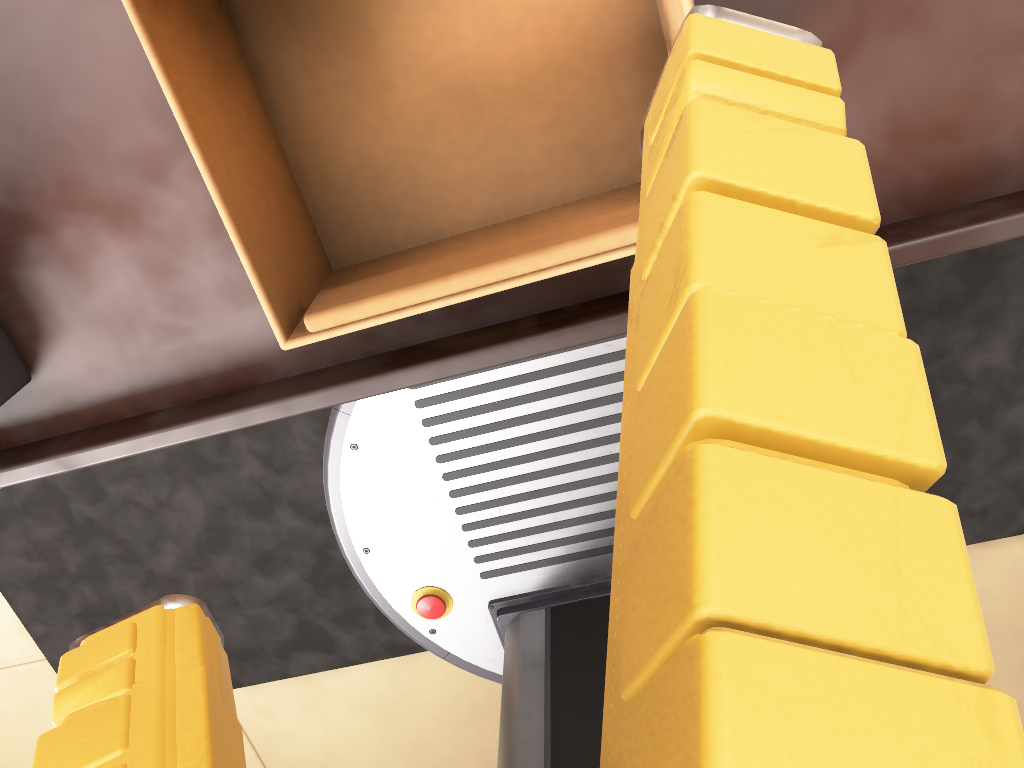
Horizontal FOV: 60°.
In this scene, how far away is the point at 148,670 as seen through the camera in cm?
12.6

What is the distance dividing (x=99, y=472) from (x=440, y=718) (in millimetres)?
657

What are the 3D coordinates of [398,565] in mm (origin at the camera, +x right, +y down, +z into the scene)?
(-124, 199, 962)

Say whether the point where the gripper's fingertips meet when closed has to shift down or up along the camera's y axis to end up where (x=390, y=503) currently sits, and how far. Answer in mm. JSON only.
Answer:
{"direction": "down", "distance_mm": 101}

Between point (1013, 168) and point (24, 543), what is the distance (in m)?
1.35

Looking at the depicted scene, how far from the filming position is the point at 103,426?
0.36 meters

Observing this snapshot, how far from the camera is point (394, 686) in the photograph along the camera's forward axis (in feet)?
4.61

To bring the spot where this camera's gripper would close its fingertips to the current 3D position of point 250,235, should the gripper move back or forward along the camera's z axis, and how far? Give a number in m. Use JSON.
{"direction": "forward", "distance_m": 0.122}

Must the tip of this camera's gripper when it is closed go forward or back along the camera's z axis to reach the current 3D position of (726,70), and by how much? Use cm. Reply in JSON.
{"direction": "back", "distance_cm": 5.4}

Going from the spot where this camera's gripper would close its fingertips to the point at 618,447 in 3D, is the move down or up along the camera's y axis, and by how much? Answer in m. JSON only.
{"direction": "down", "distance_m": 0.039}

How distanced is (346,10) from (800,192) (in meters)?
0.25

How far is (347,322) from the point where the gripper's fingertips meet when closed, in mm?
144

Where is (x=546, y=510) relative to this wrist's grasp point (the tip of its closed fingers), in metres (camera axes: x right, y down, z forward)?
(0.028, 0.108, 0.782)

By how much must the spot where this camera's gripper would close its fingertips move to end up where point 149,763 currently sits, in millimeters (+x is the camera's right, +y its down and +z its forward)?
(-53, 22, -30)

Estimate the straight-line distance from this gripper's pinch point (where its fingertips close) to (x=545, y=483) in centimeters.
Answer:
77.3

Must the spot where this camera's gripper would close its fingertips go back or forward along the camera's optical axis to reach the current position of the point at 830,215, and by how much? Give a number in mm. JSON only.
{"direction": "back", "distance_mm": 66}

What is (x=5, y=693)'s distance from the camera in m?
1.44

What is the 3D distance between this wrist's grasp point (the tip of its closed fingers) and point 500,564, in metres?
0.84

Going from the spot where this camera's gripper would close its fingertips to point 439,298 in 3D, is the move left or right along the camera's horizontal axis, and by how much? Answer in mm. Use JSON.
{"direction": "left", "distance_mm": 29}

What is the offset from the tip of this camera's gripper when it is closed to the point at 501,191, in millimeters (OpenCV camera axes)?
(-12, -92, 171)
